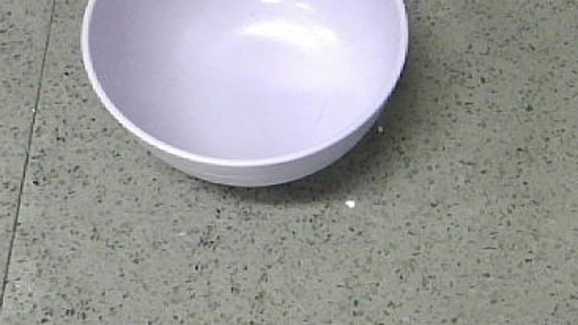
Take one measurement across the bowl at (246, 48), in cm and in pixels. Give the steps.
True size: about 13.0 cm
Endpoints: (82, 48), (405, 48)
Size in pixels = 405 - 82 = 323 px
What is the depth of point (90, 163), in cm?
35.9
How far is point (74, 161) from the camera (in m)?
0.360
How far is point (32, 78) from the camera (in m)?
0.377
